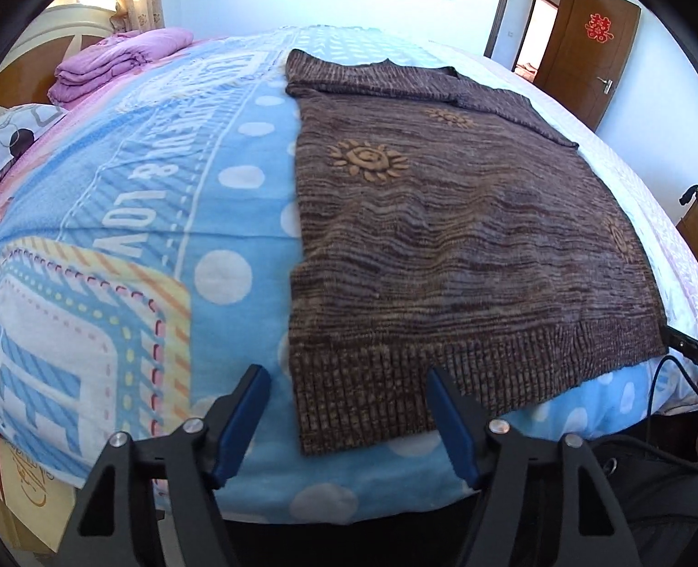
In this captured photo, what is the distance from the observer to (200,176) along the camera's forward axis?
0.159 meters

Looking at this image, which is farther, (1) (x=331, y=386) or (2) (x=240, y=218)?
(2) (x=240, y=218)

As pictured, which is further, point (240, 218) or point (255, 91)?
point (255, 91)

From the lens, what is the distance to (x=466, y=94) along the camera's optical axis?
1.003 feet

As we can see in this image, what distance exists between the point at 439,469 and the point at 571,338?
112 mm

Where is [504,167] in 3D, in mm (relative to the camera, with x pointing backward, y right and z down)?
(-197, 132, -100)

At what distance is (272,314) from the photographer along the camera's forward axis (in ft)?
0.397

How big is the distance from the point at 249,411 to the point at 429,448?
8.0 centimetres

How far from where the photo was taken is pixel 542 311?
134 mm

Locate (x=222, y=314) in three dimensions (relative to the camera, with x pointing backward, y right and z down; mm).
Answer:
(-117, -57, 14)

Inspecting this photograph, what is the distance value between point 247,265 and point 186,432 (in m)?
0.085

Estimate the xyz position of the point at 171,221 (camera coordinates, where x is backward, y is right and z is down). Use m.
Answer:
(-0.138, -0.103, -0.038)

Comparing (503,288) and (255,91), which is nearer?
(503,288)

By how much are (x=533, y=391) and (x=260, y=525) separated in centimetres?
15.1

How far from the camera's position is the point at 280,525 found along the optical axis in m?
0.088

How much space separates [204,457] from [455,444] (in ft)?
0.247

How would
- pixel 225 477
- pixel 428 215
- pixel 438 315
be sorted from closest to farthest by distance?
pixel 225 477
pixel 438 315
pixel 428 215

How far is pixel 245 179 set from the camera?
160 millimetres

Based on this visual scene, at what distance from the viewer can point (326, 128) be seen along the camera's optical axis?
0.649 feet

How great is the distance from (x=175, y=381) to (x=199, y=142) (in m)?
0.184

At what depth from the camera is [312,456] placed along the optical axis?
0.322 ft

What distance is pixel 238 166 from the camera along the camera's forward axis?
0.547 ft

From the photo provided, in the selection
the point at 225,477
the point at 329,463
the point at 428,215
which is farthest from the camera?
the point at 428,215
